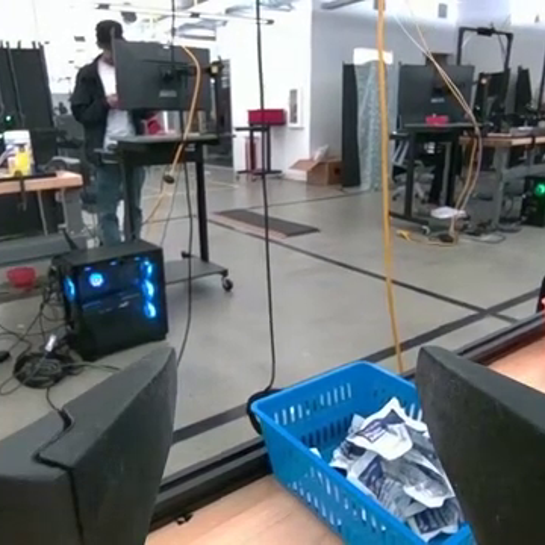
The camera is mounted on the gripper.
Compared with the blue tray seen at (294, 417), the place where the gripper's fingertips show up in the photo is higher.
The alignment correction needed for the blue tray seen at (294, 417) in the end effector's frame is 0.8 inches to the right and 6.2 inches down.
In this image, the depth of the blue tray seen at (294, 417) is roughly 13.7 inches.
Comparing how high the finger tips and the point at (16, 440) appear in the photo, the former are higher.
